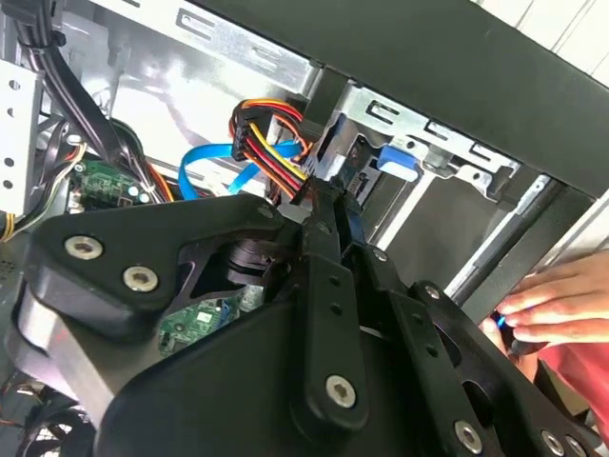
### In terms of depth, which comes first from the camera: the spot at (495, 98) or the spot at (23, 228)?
spot at (495, 98)

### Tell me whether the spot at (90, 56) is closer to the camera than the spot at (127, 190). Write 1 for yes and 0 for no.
1

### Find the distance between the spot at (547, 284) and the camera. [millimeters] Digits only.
392

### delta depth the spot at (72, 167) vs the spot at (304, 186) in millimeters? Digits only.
141

